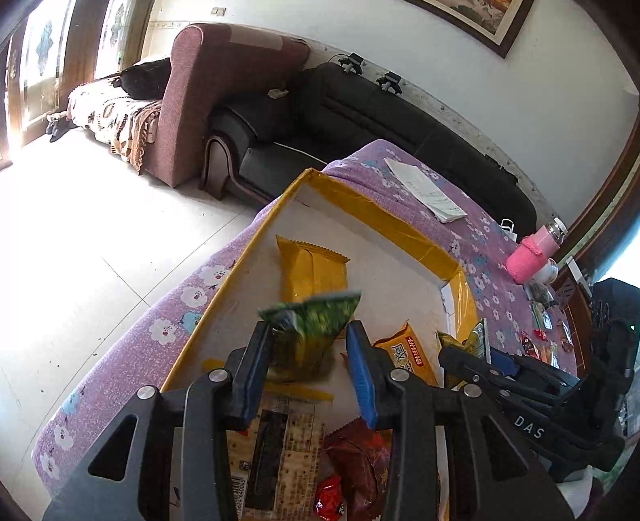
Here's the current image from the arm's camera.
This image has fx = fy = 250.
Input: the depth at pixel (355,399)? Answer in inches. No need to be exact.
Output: 6 in from the camera.
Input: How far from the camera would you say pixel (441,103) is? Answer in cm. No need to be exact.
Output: It's 125 cm away.
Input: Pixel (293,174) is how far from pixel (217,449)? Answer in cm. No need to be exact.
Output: Straight line: 108 cm.
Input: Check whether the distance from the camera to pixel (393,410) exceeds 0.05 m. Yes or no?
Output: yes
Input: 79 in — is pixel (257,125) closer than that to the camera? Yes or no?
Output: yes
